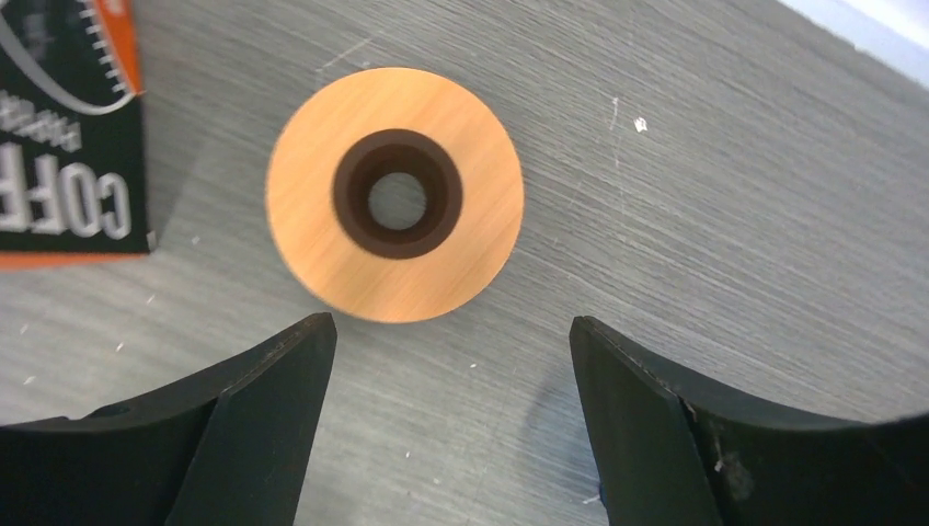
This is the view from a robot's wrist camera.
Is the round wooden collar @ 391,121's width under 200mm?
A. No
B. Yes
B
